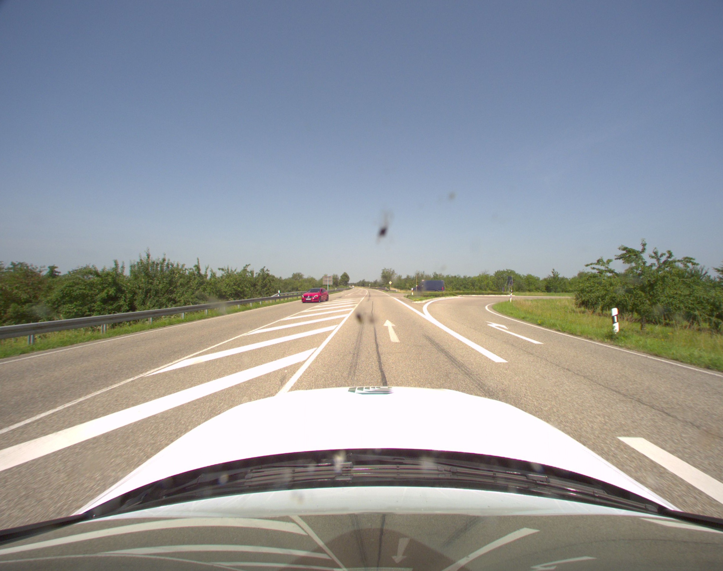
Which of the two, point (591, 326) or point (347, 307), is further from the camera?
point (347, 307)

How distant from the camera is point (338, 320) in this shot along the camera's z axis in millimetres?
12315

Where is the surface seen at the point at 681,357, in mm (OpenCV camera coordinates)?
(6999, 1628, 6022)

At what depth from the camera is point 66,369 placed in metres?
5.39

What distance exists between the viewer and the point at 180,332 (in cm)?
986

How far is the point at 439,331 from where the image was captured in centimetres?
917

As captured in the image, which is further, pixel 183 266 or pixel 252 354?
pixel 183 266

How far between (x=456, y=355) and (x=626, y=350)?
483 centimetres

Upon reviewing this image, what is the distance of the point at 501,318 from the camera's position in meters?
13.9

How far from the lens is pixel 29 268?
2471 cm

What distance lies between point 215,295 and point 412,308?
18.6m

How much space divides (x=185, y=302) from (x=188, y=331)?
10323 millimetres

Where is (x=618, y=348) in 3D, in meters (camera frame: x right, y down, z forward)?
(6.72, 1.70, 7.21)

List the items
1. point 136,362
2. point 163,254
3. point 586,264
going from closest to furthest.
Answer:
point 136,362 < point 586,264 < point 163,254

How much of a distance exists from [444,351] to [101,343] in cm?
976

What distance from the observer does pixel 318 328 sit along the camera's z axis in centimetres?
1027

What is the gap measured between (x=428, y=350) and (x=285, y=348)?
3.54 meters

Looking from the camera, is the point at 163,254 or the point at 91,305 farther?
the point at 163,254

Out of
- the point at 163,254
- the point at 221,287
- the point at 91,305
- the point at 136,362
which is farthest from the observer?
the point at 221,287

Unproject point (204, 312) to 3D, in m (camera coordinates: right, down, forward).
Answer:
(-9.20, 1.59, 15.38)

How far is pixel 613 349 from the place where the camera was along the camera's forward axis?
23.2 feet

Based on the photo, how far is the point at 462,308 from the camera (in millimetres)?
19509

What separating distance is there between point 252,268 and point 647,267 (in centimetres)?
3674
